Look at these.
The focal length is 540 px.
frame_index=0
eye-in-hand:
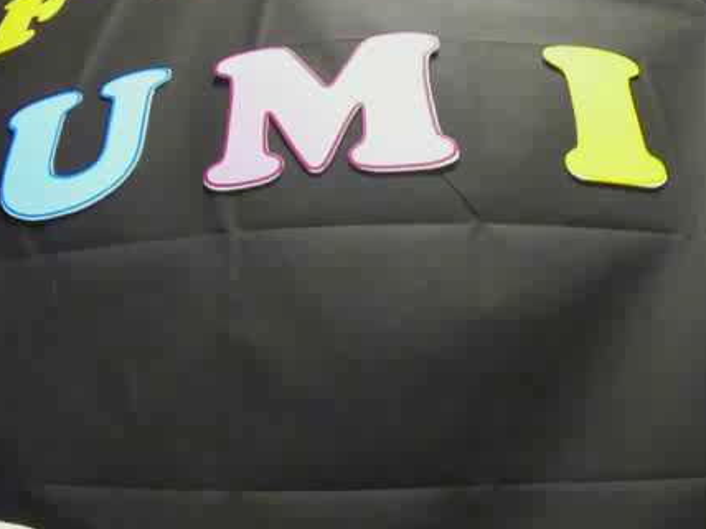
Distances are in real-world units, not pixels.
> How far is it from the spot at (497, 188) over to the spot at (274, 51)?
roughly 46.7 centimetres
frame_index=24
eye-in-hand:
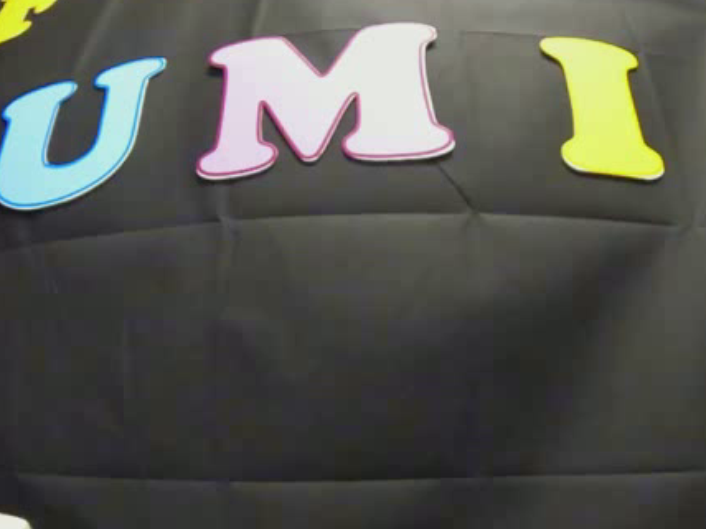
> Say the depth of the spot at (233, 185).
roughly 76.0 centimetres
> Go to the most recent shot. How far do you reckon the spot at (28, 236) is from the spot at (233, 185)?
roughly 35.4 centimetres
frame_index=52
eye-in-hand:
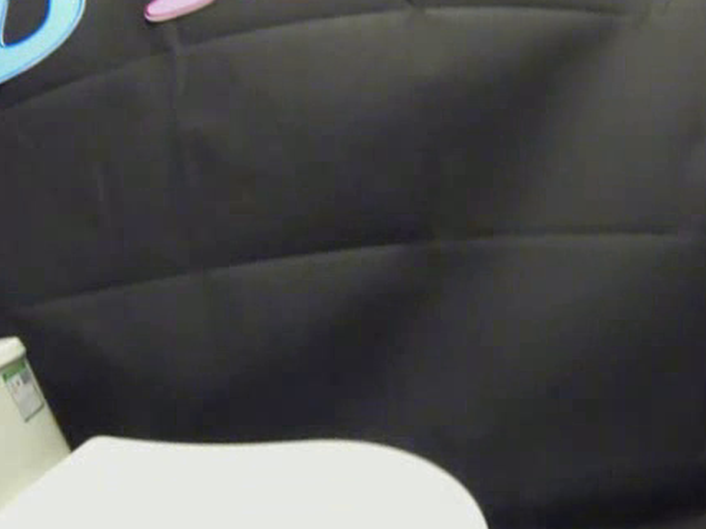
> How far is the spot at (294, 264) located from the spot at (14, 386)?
roughly 39.1 centimetres
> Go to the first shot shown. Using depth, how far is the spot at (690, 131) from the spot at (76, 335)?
roughly 100.6 centimetres
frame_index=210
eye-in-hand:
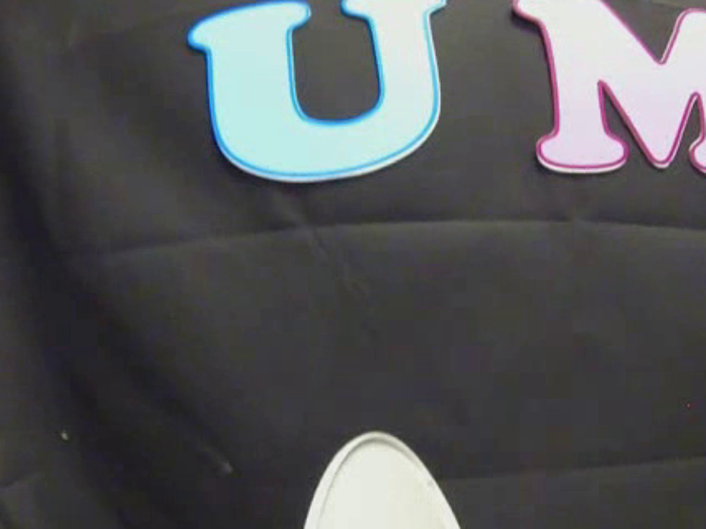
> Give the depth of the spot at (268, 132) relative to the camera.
roughly 69.2 centimetres
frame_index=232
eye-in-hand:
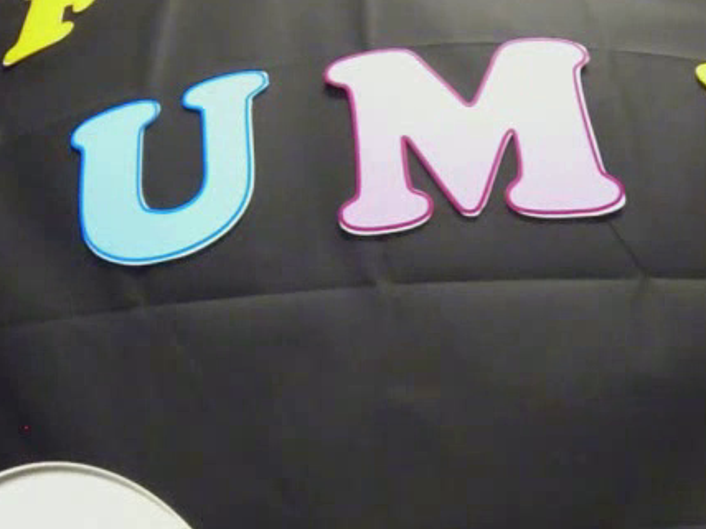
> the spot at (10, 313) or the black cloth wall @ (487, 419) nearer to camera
the black cloth wall @ (487, 419)
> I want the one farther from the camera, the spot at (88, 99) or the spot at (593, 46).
the spot at (88, 99)
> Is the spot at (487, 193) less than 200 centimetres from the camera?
yes
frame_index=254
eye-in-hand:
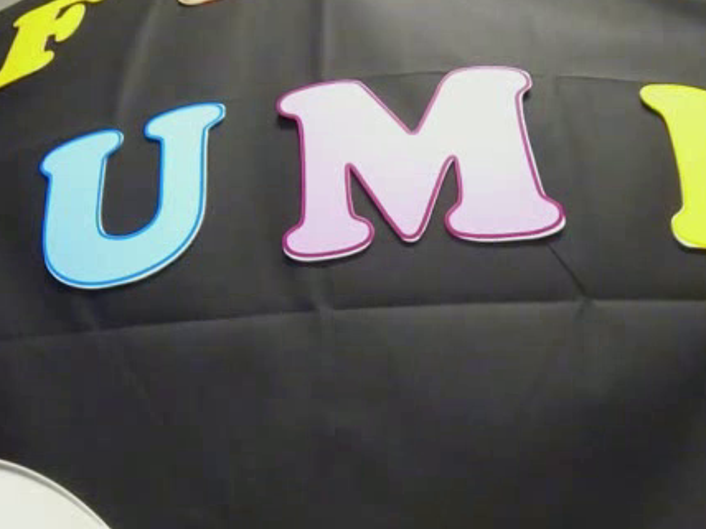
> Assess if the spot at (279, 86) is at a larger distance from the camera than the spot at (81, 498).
yes
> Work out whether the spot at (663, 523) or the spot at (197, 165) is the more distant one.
the spot at (197, 165)
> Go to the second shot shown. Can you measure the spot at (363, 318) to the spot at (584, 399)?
roughly 30.8 centimetres
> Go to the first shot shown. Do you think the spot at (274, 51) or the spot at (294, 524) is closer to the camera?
the spot at (294, 524)
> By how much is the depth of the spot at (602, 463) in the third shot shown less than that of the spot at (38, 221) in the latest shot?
11.2 centimetres
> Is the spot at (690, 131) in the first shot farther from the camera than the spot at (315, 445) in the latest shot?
yes
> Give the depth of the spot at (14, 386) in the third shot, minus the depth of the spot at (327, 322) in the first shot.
-21.2 centimetres
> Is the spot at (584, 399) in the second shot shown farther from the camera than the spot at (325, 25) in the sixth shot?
no
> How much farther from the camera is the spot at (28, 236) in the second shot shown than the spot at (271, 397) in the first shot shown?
10.8 centimetres
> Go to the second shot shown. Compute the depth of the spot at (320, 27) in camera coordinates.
roughly 85.3 centimetres
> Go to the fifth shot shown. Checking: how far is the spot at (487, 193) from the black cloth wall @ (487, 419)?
roughly 33.0 centimetres
